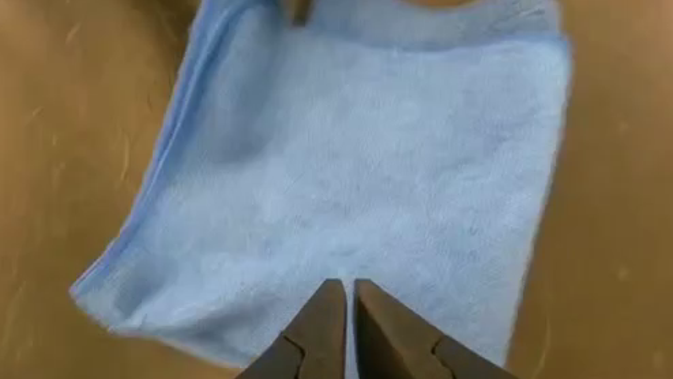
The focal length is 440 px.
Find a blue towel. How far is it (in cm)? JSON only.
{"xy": [357, 141], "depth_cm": 15.4}
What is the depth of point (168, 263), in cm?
15.6
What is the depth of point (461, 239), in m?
0.131
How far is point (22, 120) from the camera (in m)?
0.210
